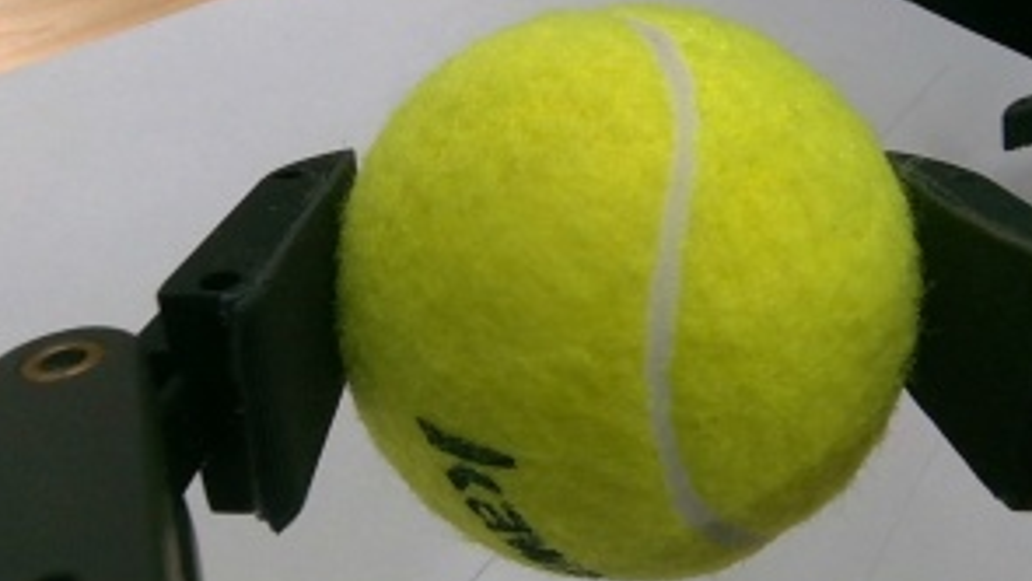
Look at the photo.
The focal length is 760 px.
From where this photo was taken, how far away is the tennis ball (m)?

0.058m.

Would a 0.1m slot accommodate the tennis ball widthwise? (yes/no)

Yes.

